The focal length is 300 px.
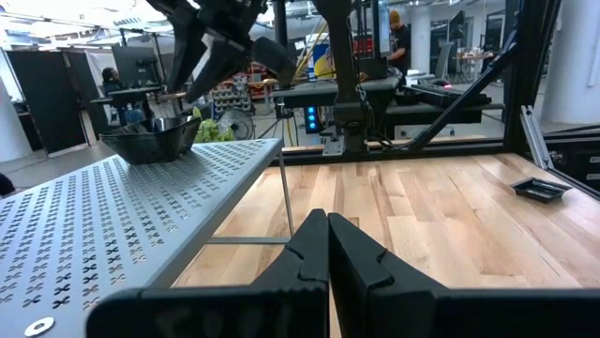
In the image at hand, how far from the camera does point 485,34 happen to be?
3.090 m

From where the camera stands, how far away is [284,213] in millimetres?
508

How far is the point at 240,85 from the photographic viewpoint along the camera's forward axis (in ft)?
11.511

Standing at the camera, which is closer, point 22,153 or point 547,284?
point 547,284

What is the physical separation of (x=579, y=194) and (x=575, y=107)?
3.029 meters

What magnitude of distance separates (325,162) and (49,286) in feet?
1.933

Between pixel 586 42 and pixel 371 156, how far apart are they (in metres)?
3.030

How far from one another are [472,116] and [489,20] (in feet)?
10.163

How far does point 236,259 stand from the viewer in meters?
0.406

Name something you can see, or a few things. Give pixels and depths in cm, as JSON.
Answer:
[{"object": "glossy black wavy-edged mini plate", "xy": [150, 141], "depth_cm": 31.5}]

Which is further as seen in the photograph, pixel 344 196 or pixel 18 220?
pixel 344 196

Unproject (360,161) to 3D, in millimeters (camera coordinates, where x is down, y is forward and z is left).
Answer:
(-22, 686, -130)

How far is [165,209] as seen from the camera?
21.4 cm

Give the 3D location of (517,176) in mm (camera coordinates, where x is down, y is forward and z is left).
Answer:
(9, 534, -382)

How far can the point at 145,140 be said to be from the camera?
1.032 ft

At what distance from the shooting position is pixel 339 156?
27.52 inches

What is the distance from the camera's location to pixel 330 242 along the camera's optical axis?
86 mm
